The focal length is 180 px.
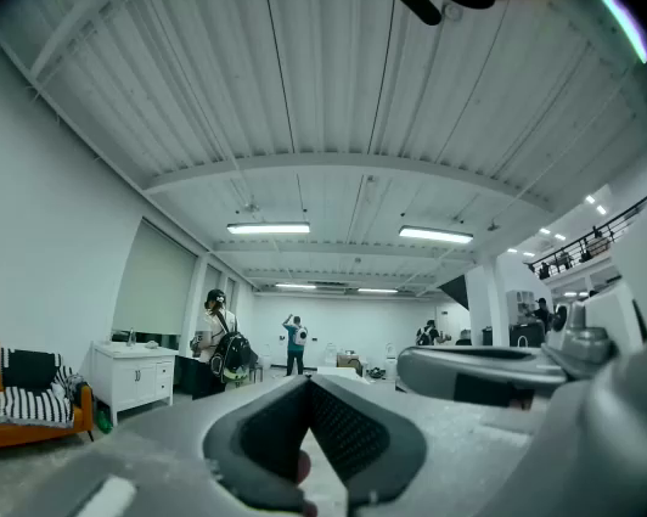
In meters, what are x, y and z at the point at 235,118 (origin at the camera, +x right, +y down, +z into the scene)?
(-0.705, -1.214, 1.281)

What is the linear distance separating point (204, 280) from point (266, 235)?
1757 mm

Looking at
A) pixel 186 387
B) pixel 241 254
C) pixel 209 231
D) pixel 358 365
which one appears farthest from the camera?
pixel 358 365

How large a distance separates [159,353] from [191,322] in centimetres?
131.9

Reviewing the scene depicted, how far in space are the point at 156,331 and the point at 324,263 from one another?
11.414 ft

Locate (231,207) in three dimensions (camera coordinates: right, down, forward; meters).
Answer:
(-1.276, -0.751, 2.389)

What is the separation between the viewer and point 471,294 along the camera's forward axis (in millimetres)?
3410

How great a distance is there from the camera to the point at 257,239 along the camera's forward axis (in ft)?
10.629

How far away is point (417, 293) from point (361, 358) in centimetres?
249.6

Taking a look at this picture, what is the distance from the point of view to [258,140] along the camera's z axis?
4.977 ft

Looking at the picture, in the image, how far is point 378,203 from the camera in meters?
2.341

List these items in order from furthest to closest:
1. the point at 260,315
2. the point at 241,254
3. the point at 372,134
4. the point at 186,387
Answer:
the point at 260,315
the point at 241,254
the point at 186,387
the point at 372,134

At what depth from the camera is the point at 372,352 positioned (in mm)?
4817

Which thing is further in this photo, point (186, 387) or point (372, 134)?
point (186, 387)

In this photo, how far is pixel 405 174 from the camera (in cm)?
164.2

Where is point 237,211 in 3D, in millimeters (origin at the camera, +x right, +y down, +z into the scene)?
(-1221, -712, 2472)

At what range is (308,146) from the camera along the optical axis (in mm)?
1620

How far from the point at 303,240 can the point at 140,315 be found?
9.311 feet

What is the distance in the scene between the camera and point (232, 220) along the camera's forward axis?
2692 millimetres

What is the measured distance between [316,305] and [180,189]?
438.2cm

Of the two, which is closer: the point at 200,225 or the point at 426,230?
the point at 426,230

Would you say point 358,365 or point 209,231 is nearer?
point 209,231

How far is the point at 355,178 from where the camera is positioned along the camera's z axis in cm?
197.3
